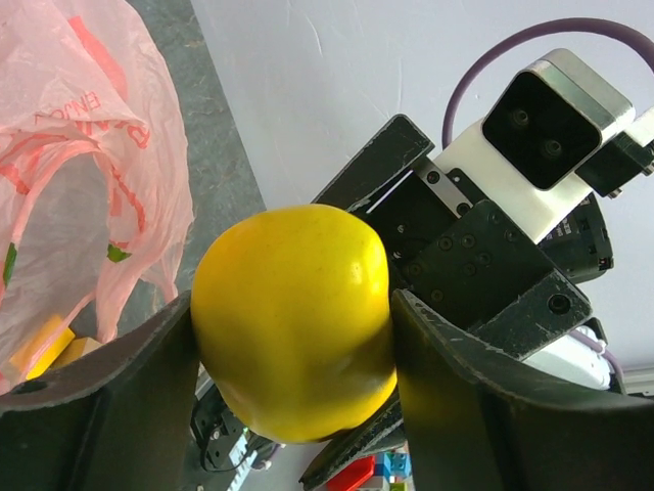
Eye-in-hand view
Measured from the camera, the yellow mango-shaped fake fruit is 112 mm away.
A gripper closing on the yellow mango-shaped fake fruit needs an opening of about 54 mm.
